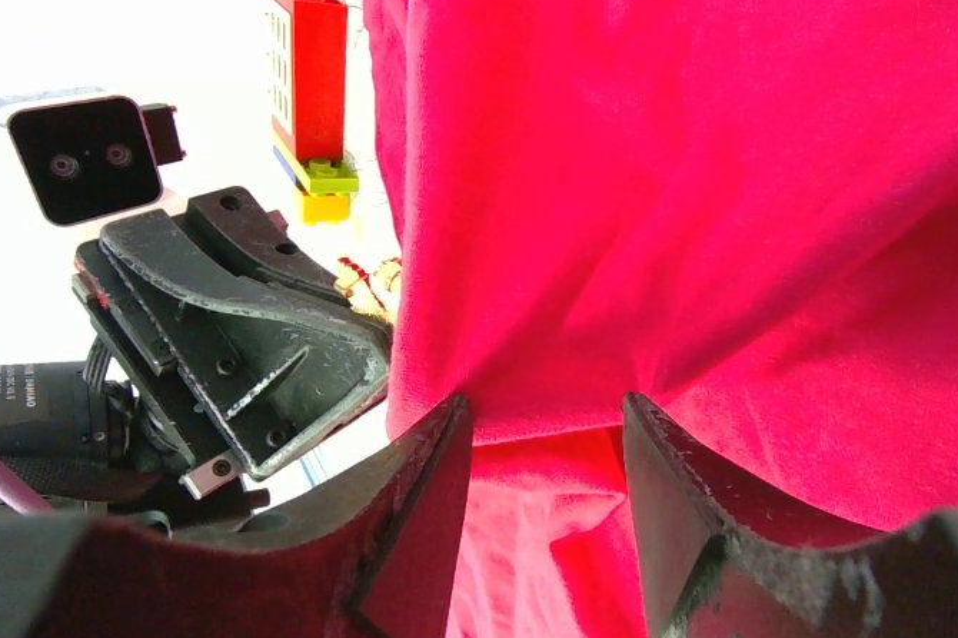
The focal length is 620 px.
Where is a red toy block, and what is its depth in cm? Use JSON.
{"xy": [305, 10], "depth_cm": 36.0}
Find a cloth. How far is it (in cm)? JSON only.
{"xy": [768, 193], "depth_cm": 13.3}
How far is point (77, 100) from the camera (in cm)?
21.1
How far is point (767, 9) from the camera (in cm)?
13.0
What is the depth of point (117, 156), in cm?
22.6
